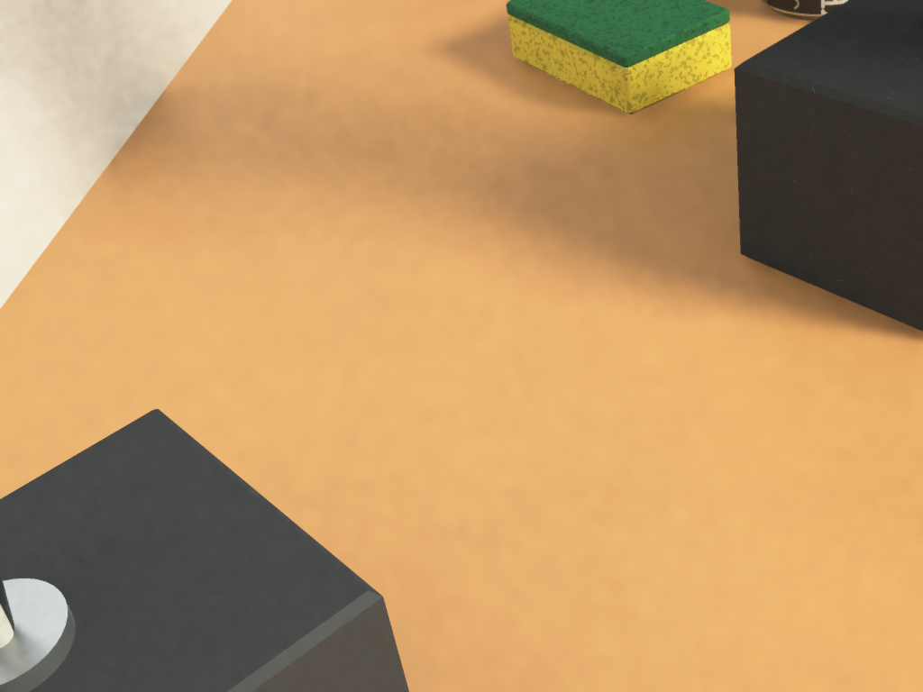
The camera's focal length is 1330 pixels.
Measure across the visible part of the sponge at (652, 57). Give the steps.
True span ~ 10.1 cm
Edges: (516, 57), (730, 57)
Span in the image = 730 - 516 = 214 px
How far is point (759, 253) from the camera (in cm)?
46.1
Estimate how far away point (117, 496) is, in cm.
31.0
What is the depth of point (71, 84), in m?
0.575
